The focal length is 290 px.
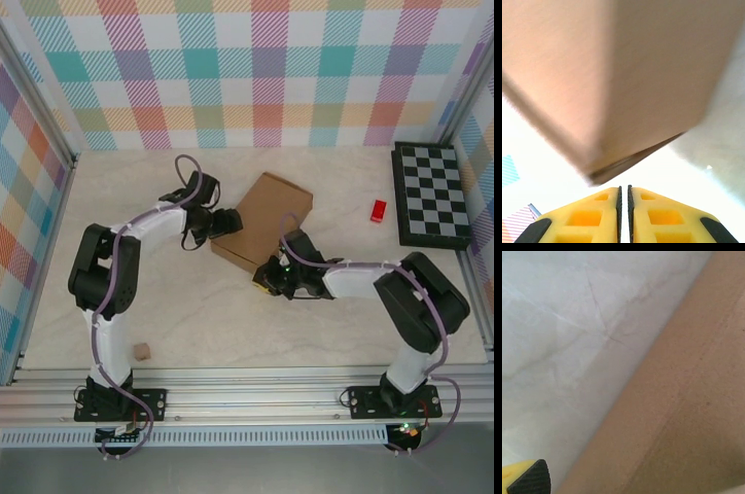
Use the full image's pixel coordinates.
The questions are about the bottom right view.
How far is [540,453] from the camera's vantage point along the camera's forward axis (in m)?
0.121

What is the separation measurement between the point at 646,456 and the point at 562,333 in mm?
61

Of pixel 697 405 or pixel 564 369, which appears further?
pixel 564 369

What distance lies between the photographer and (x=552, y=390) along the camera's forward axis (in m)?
0.119

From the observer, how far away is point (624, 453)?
0.093 meters

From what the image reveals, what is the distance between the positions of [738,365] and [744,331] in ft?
0.037

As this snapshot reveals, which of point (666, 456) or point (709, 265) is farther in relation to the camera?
point (709, 265)

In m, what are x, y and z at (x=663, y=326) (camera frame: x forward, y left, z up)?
(0.131, -0.019, 0.021)

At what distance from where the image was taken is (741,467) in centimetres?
9.7

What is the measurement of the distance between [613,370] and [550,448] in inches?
1.65

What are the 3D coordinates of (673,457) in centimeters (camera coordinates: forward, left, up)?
(8.7, -1.6, -2.6)

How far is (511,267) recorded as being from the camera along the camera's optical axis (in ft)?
0.355

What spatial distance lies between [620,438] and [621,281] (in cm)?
6.6

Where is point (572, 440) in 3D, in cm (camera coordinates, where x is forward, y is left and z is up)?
(12.5, 2.1, -2.9)

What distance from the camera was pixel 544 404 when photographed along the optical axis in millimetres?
119

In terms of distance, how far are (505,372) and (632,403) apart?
0.049 metres

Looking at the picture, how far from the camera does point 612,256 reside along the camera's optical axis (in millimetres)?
119

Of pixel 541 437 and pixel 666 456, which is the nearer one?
pixel 666 456

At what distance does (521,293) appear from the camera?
0.362 ft

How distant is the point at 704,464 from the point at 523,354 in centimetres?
7.8

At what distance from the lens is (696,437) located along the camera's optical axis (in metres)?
0.089
